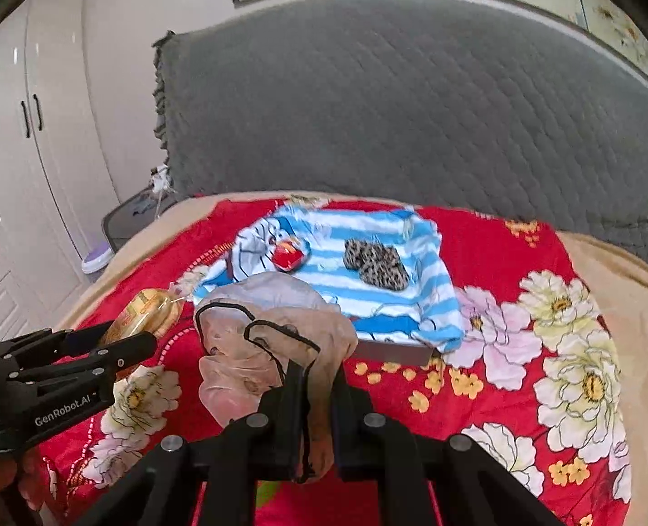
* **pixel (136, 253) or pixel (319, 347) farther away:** pixel (136, 253)
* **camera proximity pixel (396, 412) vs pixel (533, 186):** pixel (396, 412)
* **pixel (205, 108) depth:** 26.9 inches
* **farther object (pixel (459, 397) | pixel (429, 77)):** pixel (429, 77)
